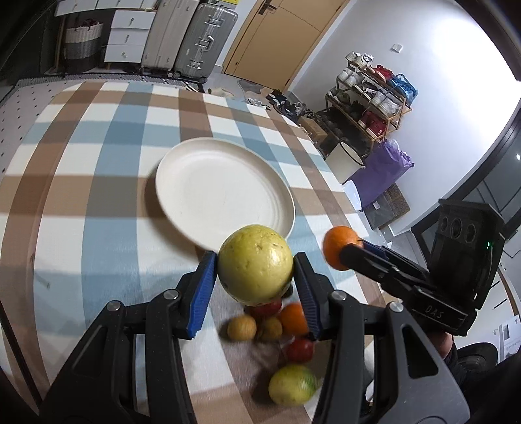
Measured across, the yellow-green fruit near x=255, y=265 comes to 0.05 m.
